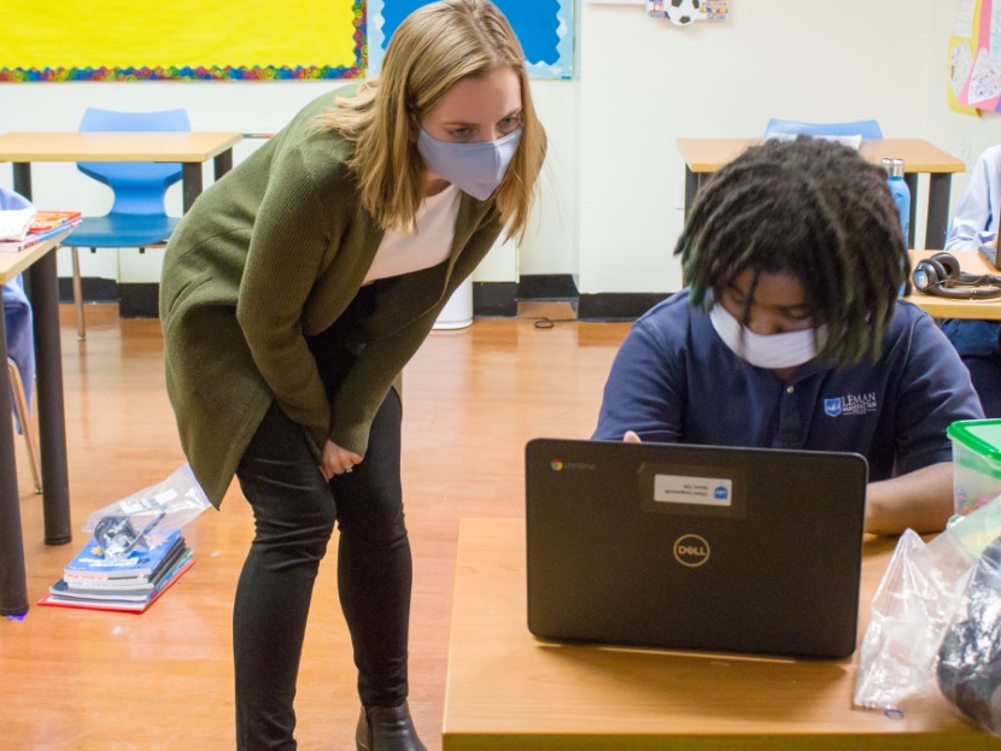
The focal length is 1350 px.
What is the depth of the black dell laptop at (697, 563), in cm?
117.6
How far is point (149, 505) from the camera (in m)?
2.938
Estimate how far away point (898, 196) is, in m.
2.961
